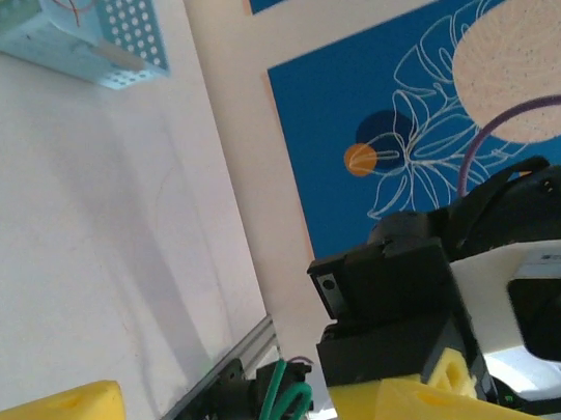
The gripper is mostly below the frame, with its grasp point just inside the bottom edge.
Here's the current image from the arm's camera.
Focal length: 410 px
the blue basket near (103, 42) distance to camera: 0.399 metres
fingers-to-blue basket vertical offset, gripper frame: 0.083 metres up
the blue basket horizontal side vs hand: left
